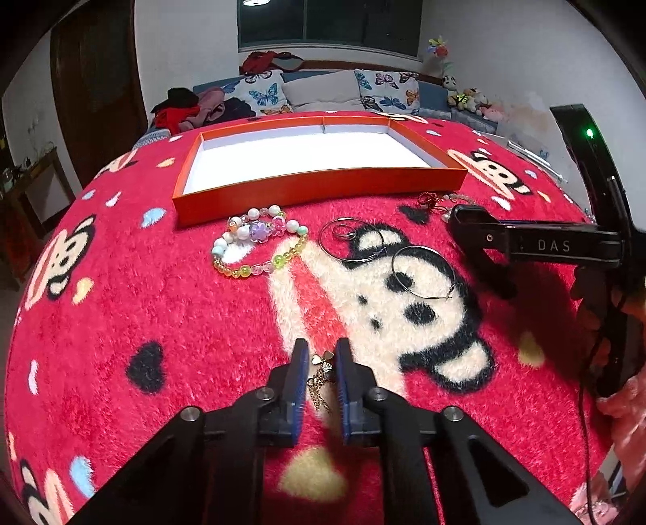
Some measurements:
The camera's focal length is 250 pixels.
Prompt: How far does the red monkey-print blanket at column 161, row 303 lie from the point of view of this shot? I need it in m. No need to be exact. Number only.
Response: 0.14

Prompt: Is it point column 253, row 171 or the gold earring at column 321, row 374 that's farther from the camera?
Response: point column 253, row 171

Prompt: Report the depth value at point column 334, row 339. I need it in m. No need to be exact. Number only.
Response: 0.13

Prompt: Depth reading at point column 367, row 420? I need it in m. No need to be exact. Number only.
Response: 0.07

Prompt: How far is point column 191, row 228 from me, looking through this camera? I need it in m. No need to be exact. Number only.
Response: 0.19

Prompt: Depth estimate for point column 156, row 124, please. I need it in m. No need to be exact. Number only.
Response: 0.95

